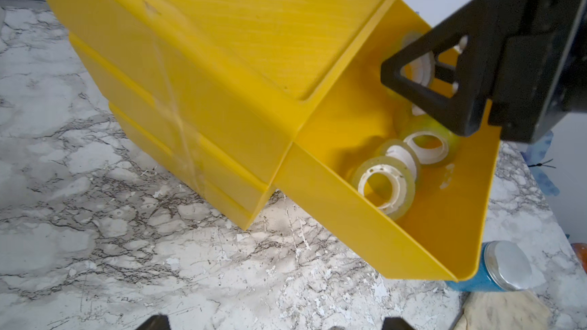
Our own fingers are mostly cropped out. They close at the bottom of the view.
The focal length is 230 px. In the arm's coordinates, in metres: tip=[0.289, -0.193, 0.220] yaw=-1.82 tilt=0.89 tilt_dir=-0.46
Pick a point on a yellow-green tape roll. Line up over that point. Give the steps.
Yellow-green tape roll: pixel (394, 148)
Where the gripper would land: (232, 309)
Gap right in the image ~ 0.120 m
Gap up in the image ~ 0.125 m
Image right, in the arm's axes = (cos(yaw), sin(yaw)) = (cos(-1.82), sin(-1.82)) = (-0.247, -0.969)
Image up, in the arm's axes = (-sin(yaw), cos(yaw)) = (0.969, -0.247)
Move = gap right * image right + gap up * image up = 0.120 * (-0.247, -0.969) + 0.125 * (0.969, -0.247) = (0.091, -0.147) m
Target = tip + move = (0.289, -0.193) + (0.091, -0.147) = (0.380, -0.340) m
Length of the move = sqrt(0.091**2 + (-0.147)**2) = 0.173 m
Lined up to begin with (within 0.02 m)? 0.173 >= 0.02, so no
